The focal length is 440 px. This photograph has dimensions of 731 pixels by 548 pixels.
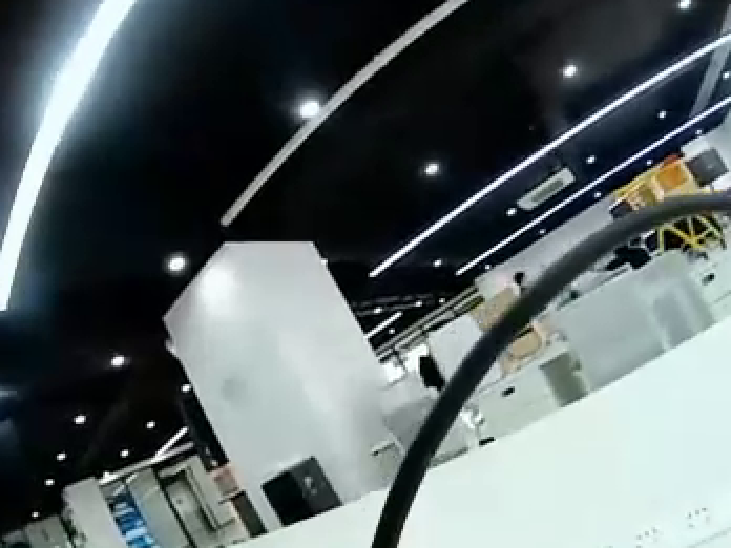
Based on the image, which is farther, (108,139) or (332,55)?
(332,55)

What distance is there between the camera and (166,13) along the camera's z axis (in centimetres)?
177.5

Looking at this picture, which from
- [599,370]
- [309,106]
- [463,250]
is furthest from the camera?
[463,250]

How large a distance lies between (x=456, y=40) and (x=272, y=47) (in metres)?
1.394

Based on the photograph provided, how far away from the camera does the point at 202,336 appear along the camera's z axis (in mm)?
3323

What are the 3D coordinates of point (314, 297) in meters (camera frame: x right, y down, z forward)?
(-0.413, 0.183, 3.556)

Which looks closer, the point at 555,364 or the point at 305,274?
the point at 555,364

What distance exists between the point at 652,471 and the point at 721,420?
95mm

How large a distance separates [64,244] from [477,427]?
2992 mm

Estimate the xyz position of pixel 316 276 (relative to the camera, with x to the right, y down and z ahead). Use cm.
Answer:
(-41.7, 1.4, 376.2)

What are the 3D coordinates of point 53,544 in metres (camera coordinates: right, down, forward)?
(-4.195, 3.270, 3.922)

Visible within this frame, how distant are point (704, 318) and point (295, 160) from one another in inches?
118.46

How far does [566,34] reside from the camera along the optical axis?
3242mm

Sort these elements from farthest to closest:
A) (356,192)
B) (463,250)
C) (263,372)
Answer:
(463,250) > (356,192) > (263,372)

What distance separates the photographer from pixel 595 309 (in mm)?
1228

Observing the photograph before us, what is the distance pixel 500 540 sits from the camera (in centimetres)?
37.9

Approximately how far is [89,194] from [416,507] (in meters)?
2.750

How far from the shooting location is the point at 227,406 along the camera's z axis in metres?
3.181

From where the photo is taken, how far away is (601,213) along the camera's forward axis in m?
5.249

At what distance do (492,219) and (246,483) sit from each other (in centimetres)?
414.3

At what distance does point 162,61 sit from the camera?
2.021 m

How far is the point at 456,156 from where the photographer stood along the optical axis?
14.680 ft

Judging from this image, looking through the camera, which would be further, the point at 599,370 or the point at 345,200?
the point at 345,200
